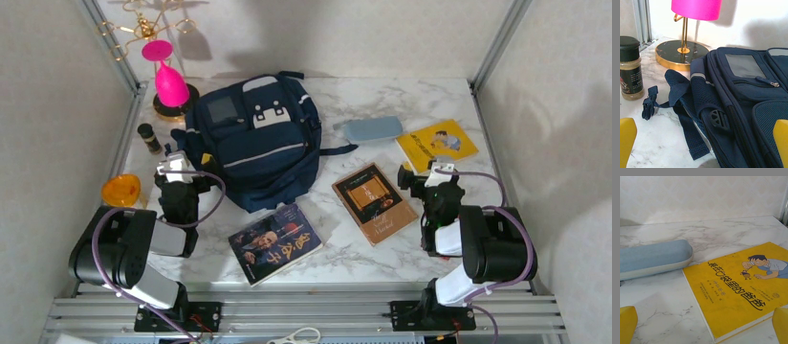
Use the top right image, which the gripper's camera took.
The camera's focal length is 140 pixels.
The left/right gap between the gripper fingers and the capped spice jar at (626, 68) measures 12.0 cm to the left.
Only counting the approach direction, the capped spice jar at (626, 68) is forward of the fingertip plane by 12.1 cm.
